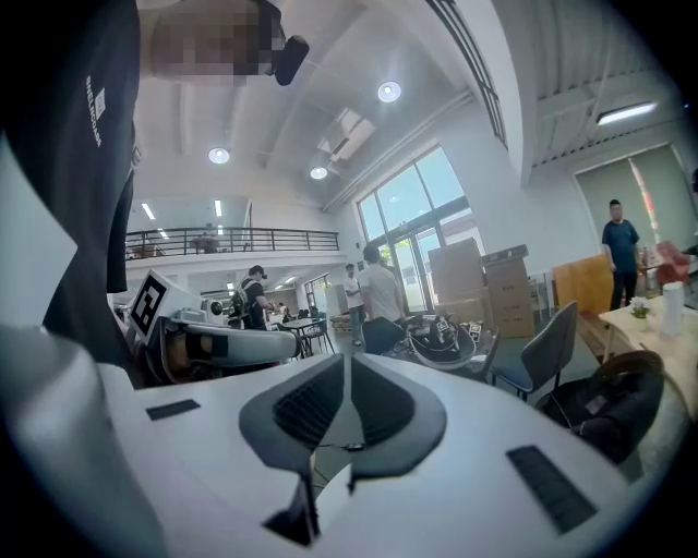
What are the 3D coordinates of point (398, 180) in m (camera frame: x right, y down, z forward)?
(1.469, -2.881, 4.538)

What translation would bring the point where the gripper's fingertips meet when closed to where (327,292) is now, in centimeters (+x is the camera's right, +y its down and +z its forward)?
(-94.7, 71.3, 668.1)

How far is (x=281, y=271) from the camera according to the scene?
5958mm

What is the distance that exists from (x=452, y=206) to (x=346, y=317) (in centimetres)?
425.3

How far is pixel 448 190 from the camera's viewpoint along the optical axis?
348.0 centimetres

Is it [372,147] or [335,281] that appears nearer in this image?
[372,147]

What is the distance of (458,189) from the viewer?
328.4 centimetres

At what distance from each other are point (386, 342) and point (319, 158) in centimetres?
544.0

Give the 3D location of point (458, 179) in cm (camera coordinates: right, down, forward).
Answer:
(246.4, -217.3, 305.3)

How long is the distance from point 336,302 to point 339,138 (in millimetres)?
5342

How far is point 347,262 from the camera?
20.464 ft

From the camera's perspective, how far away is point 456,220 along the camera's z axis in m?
3.48

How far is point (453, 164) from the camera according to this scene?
3.06 meters

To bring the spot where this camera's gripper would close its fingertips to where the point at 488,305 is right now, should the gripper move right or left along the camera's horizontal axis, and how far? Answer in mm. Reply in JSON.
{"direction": "right", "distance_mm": 1918}

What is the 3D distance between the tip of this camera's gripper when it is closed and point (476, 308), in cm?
252.2

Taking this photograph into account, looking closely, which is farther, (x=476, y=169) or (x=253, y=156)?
(x=253, y=156)

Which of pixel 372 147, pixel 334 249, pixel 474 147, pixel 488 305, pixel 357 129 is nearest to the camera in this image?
pixel 488 305

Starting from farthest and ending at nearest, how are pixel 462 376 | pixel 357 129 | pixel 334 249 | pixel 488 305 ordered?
1. pixel 334 249
2. pixel 357 129
3. pixel 488 305
4. pixel 462 376

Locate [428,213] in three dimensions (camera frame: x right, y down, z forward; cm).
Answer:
(205.1, -162.5, 398.1)

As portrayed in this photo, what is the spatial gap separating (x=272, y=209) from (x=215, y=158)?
246.4cm

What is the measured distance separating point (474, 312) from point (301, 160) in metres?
5.78

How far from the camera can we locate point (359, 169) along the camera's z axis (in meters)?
4.65

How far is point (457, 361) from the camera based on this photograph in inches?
22.69

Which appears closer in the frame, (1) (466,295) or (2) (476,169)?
(1) (466,295)

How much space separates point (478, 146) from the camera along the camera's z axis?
2509mm

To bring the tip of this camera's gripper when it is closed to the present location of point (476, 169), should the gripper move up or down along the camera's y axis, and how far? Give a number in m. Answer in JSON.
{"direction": "up", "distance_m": 2.337}

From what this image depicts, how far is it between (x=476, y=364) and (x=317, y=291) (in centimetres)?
688.5
